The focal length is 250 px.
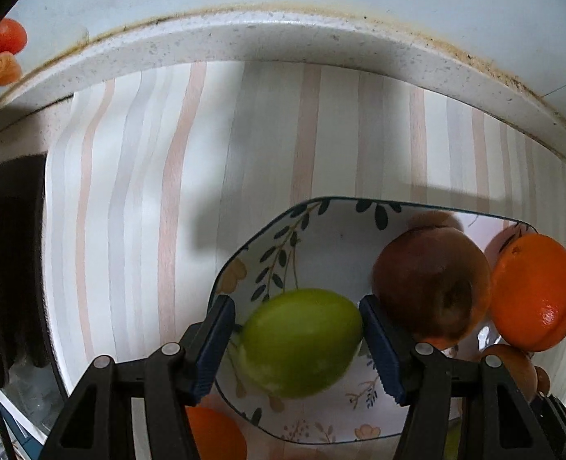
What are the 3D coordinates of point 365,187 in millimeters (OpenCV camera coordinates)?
(51, -26, 149)

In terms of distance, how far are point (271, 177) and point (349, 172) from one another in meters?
0.05

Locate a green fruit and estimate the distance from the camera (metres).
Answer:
(300, 342), 0.090 metres

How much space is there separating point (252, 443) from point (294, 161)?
0.711 feet

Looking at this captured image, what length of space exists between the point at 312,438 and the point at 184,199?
17.6 centimetres

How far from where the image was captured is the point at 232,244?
0.15m

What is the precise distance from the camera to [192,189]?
0.15 meters

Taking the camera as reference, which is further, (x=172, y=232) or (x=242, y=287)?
(x=172, y=232)

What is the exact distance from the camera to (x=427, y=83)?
0.14 metres

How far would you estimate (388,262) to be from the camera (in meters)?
0.11

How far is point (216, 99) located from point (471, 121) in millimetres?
198

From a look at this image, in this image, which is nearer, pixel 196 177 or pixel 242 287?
pixel 242 287

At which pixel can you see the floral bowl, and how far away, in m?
(335,237), 0.134 m

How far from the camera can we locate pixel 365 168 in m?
0.15

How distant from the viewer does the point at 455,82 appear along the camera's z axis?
129 millimetres

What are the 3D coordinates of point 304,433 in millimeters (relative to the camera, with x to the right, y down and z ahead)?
(12, 132, 124)

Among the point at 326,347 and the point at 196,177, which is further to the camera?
the point at 196,177

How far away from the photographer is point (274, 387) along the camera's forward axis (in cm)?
9.2

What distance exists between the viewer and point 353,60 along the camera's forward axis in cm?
13.8
